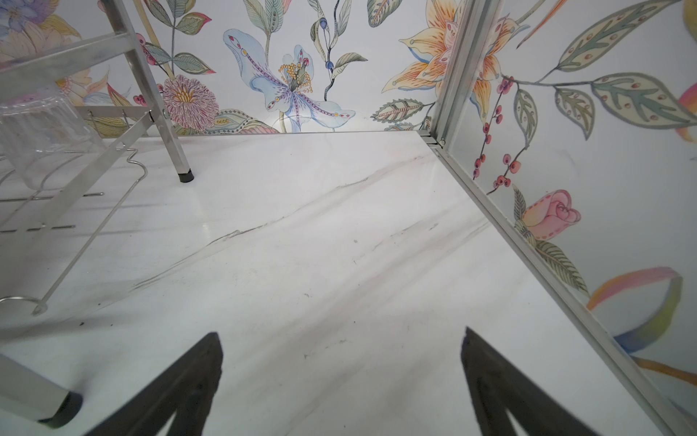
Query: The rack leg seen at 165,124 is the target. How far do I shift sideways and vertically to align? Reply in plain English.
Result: 18.7 centimetres to the left and 4.2 centimetres up in the tool frame.
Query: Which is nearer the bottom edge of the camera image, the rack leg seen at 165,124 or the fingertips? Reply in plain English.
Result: The fingertips are closer to the bottom edge than the rack leg seen at 165,124.
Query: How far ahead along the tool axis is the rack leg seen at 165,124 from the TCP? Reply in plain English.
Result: 21.7 centimetres from the fingertips.
